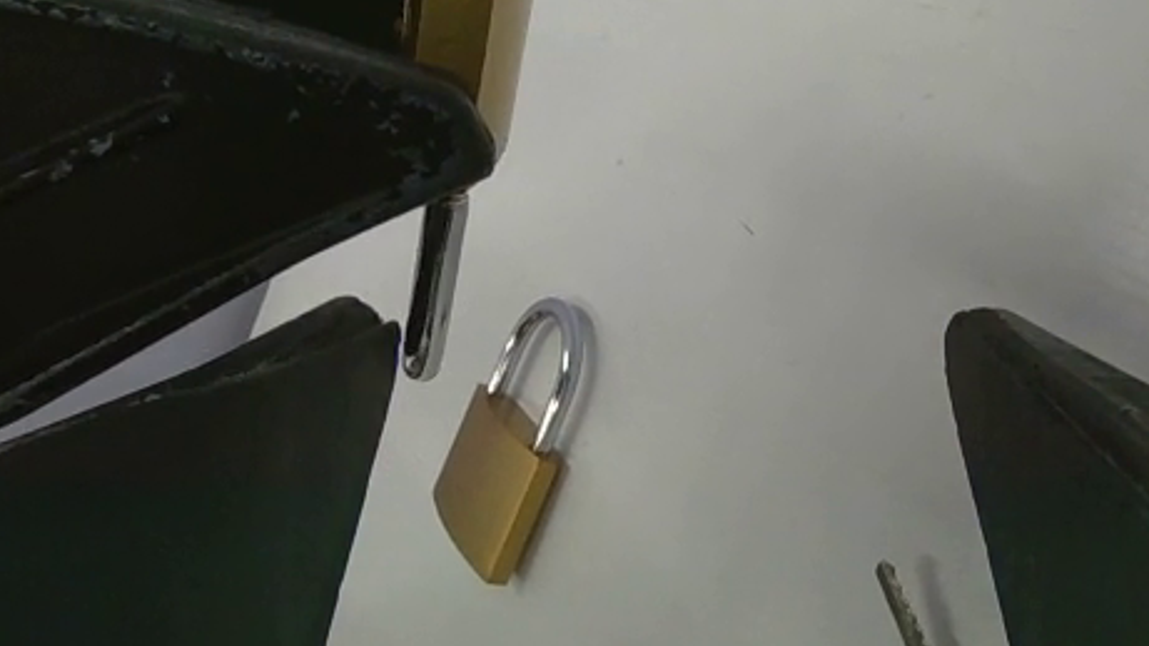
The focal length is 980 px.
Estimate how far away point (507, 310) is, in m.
0.423
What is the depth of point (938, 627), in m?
0.218
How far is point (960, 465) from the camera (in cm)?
22.6
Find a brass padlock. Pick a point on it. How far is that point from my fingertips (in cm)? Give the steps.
Where the fingertips would meet: pixel (665, 327), depth ≈ 14.9 cm
Brass padlock: pixel (502, 467), depth ≈ 36.2 cm
Ahead = object depth − fingertip depth = 36.2 − 14.9 = 21.3 cm
Right of the fingertips ≈ -6.4 cm
Down from the fingertips ≈ 7.9 cm
Distance = √(ahead² + right² + down²) = √(21.3² + (-6.4)² + 7.9²) = 23.6 cm
